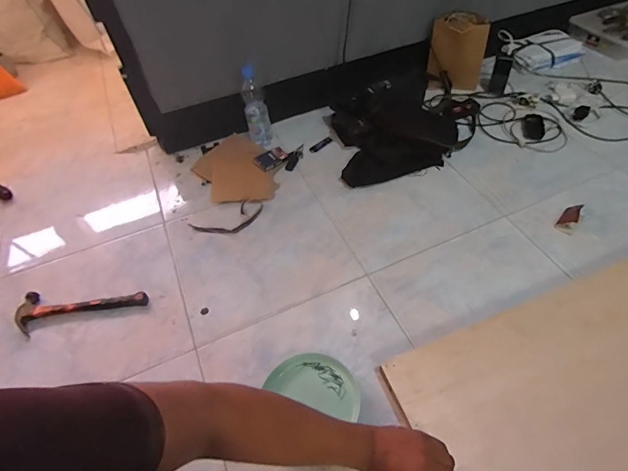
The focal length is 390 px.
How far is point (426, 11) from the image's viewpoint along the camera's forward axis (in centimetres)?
125.8

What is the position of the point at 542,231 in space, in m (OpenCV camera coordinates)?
(0.562, -0.011, 0.927)

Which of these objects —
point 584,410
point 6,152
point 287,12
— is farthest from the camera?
point 6,152

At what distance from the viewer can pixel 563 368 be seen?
2.147 ft

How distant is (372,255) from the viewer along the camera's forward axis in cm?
92.1

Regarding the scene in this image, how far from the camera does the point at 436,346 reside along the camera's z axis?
2.338 ft

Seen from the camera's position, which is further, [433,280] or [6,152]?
[6,152]

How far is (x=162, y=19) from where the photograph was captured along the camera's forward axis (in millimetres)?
1062

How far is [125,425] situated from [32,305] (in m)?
0.753

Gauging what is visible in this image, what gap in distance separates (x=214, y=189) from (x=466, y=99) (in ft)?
2.882

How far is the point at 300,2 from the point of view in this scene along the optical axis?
3.627 feet

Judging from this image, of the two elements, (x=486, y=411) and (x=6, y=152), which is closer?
(x=486, y=411)

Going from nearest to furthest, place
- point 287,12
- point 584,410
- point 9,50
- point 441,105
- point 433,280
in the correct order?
1. point 584,410
2. point 433,280
3. point 287,12
4. point 441,105
5. point 9,50

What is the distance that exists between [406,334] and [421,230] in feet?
0.932

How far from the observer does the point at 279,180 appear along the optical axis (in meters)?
1.131

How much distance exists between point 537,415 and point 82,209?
4.002 feet

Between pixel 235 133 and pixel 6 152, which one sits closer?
pixel 235 133

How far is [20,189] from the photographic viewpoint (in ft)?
4.042

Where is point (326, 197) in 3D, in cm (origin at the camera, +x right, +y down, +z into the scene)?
(3.6, -10.4, 106.0)

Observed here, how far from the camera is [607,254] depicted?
86.0 cm

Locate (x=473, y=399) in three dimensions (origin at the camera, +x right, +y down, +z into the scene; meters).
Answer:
(0.274, 0.280, 0.652)

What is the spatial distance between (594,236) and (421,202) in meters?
0.420

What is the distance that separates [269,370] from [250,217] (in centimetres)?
42.5
